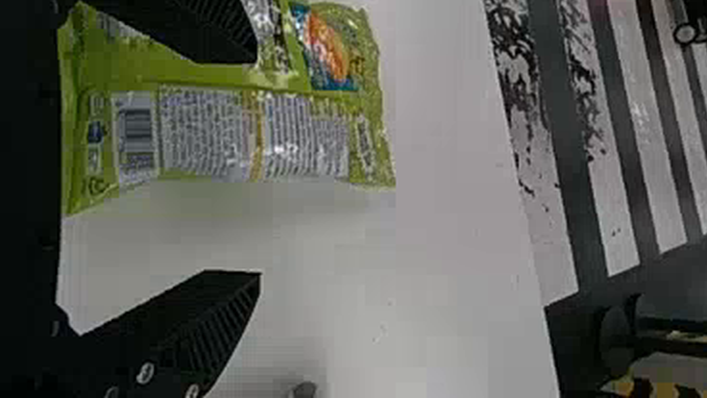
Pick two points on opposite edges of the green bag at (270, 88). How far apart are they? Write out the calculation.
Actual size: about 21.1 cm
Edges: (76, 105), (377, 80)
Size in the image = sqrt((377 - 76)^2 + (105 - 80)^2) = 302 px
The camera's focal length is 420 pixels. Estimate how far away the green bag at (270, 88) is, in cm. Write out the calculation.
Distance from the camera = focal length * actual size / size in the image = 420 * 21.1 / 302 = 29.3 cm
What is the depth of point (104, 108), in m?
0.227
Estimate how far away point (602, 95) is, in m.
2.542
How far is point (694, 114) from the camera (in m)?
3.718
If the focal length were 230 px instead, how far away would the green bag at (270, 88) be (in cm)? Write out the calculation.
Distance from the camera = focal length * actual size / size in the image = 230 * 21.1 / 302 = 16.1 cm
